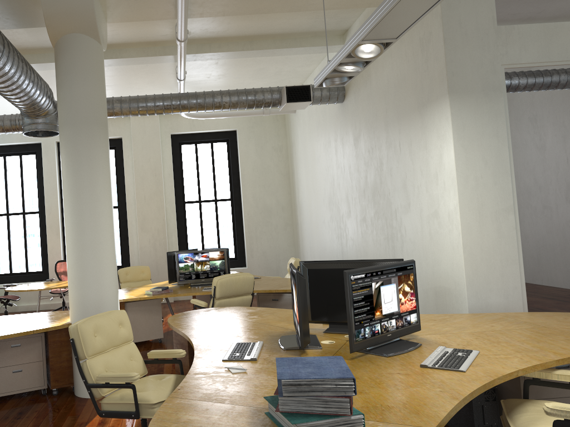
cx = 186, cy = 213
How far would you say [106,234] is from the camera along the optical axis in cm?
508

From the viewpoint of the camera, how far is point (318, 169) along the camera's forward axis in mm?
9338

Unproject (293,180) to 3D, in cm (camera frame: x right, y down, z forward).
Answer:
(247, -77, 1141)

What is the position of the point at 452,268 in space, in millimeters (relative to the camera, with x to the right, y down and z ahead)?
(2678, 551, 4961)

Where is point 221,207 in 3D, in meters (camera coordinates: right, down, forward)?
(1.39, -0.26, 19.73)

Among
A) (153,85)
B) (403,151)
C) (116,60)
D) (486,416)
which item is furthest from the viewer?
(153,85)

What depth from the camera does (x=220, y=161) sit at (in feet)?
65.0

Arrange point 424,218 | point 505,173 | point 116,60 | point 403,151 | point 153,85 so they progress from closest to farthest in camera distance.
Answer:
point 505,173 → point 424,218 → point 403,151 → point 116,60 → point 153,85

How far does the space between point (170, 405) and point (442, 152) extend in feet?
13.2

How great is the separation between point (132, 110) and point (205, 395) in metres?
5.72

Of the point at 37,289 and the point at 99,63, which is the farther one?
the point at 37,289

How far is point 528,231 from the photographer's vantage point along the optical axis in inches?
412

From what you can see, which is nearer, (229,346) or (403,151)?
(229,346)

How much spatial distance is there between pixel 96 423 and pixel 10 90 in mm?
3703

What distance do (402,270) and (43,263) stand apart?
9705 millimetres

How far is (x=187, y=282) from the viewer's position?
25.1 feet

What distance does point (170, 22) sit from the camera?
6.68 metres

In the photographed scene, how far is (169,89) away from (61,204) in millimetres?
4012

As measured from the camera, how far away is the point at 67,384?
5.12m

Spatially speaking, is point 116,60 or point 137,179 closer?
point 116,60

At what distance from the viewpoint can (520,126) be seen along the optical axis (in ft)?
34.4

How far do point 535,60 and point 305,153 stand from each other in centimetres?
540

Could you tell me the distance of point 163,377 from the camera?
3.73 m
